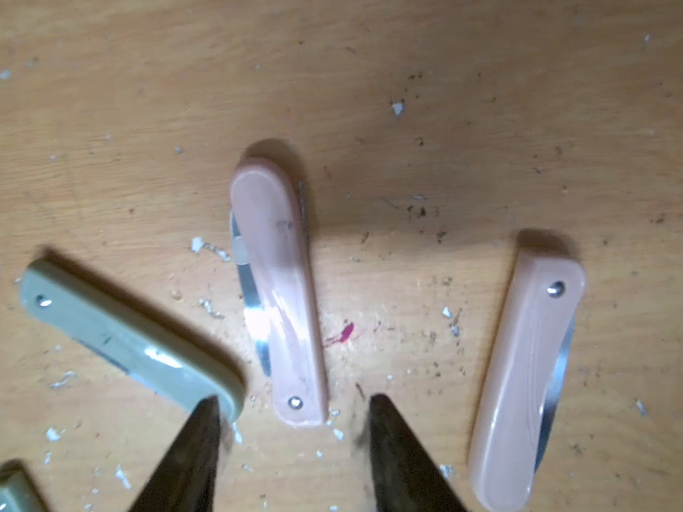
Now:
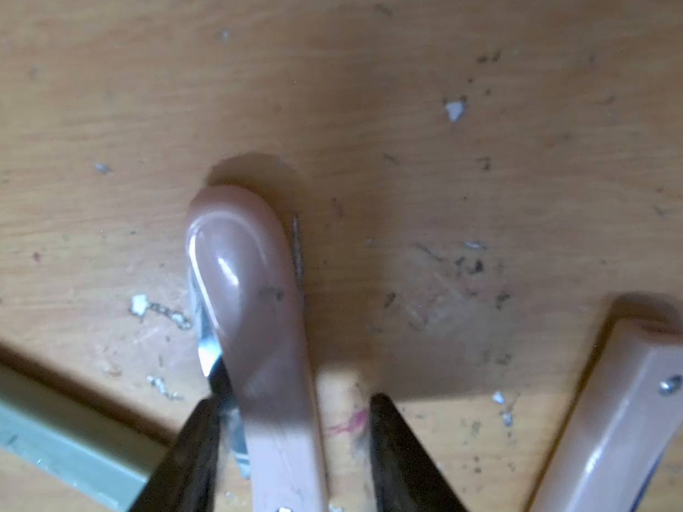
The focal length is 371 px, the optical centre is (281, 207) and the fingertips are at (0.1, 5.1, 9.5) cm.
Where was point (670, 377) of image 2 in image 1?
[554, 283]
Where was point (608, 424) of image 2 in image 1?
[517, 322]
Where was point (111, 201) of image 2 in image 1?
[182, 172]
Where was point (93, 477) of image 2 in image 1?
[161, 374]
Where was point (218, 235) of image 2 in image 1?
[250, 184]
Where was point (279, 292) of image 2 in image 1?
[289, 223]
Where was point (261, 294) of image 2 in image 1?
[277, 225]
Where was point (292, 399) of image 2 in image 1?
[299, 306]
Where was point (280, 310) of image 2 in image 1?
[290, 236]
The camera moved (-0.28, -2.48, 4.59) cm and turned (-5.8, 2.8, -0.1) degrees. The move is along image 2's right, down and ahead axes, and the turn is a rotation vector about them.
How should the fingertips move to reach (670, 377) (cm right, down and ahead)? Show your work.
Match in image 1: (554, 283)
Lens distortion: small
With the camera's turn undone = (554, 283) rotated by (5.8, -2.8, 0.1) degrees = (523, 243)
Shift in x = 523 − 670 = -147 px
Pixels from centre = 523 − 281 = 242 px
Depth = (focal length × move right − pixels from centre × move ahead) ÷ shift = (371 × (-0.28) − 242 × 4.59) ÷ (-147) = (-103.88 − 1110.78) ÷ (-147) = -1214.66 ÷ (-147) = 8.3 cm
Right of the camera ≈ 8.8 cm
Down from the camera ≈ 3.5 cm
Offset = (right, down, depth) − fingertips = (8.8, 3.5, 8.3) − (0.1, 5.1, 9.5) = (8.7, -1.6, -1.2) cm
Between the fingers? no
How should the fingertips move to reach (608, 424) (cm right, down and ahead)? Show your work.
Match in image 1: (517, 322)
Lens distortion: small
With the camera's turn undone = (517, 322) rotated by (5.8, -2.8, 0.1) degrees = (487, 280)
Shift in y = 280 − 424 = -144 px
Pixels from centre = 280 − 207 = 73 px
Depth = (focal length × move down − pixels from centre × move ahead) ÷ shift = (371 × (-2.48) − 73 × 4.59) ÷ (-144) = (-920.08 − 335.07) ÷ (-144) = -1255.15 ÷ (-144) = 8.7 cm
Right of the camera ≈ 7.7 cm
Down from the camera ≈ 4.8 cm
Offset = (right, down, depth) − fingertips = (7.7, 4.8, 8.7) − (0.1, 5.1, 9.5) = (7.6, -0.3, -0.8) cm
Between the fingers? no
